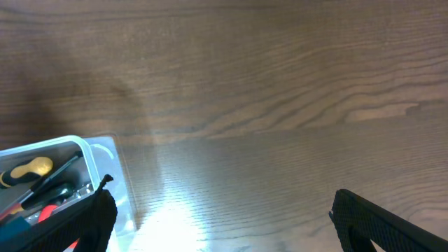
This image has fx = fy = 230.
Question: Compute the lateral displacement of the screwdriver @ [30, 171] from the center of the fingertips.
Options: right: 270 mm | left: 270 mm
Answer: left: 270 mm

Question: Is the container @ [100, 163] at a distance of less than 200 mm from the tips of the gripper fingers?
Options: Yes | No
Answer: No

Question: Let me know the depth of the screwdriver @ [30, 171].
Options: 315 mm | 2993 mm | 667 mm | 1413 mm
Answer: 315 mm

